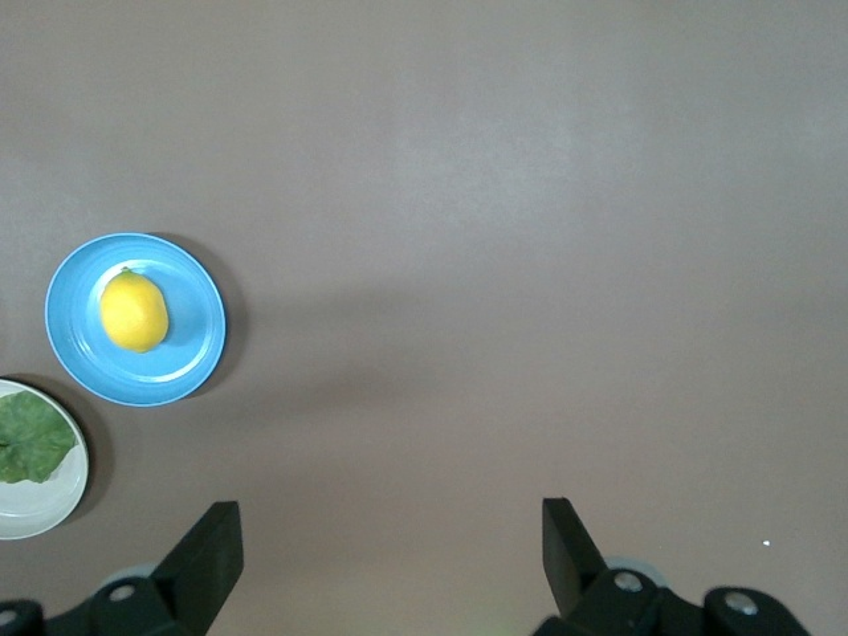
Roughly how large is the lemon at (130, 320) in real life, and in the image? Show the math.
True span ≈ 7.5 cm
Edge pixels: (118, 345), (150, 281)
Span in pixels = √((150 − 118)² + (345 − 281)²) = 72 px
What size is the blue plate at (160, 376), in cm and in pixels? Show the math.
True span ≈ 19.8 cm
Edge pixels: (45, 319), (224, 319)
Span in pixels = 224 − 45 = 179 px
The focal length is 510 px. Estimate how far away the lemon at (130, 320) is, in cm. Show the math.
Distance from the camera = focal length × true span / span in pixels = 510 × 7.5 / 72 = 53.1 cm
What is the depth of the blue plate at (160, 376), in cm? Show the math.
Distance from the camera = focal length × true span / span in pixels = 510 × 19.8 / 179 = 56.4 cm
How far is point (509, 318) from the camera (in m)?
0.607
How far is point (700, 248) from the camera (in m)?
0.598
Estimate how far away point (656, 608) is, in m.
0.097
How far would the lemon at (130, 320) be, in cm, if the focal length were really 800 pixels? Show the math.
Distance from the camera = focal length × true span / span in pixels = 800 × 7.5 / 72 = 83.3 cm
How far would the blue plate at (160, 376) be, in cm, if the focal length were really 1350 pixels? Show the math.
Distance from the camera = focal length × true span / span in pixels = 1350 × 19.8 / 179 = 149.3 cm
